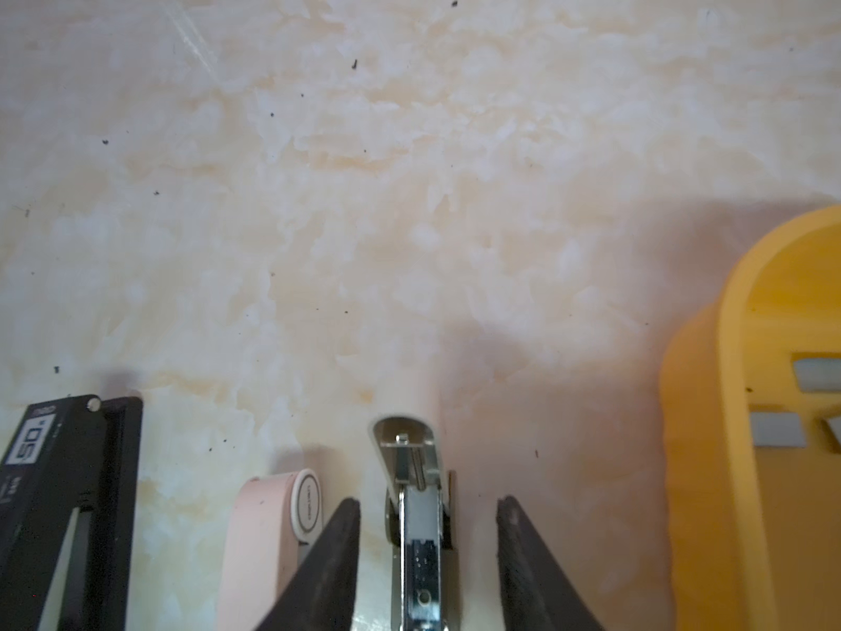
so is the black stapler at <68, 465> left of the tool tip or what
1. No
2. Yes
2.
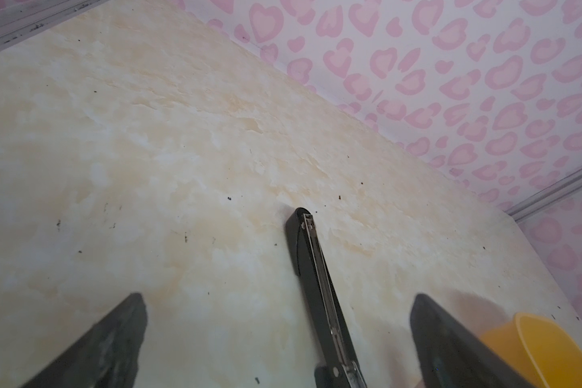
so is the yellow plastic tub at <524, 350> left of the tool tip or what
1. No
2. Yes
1.
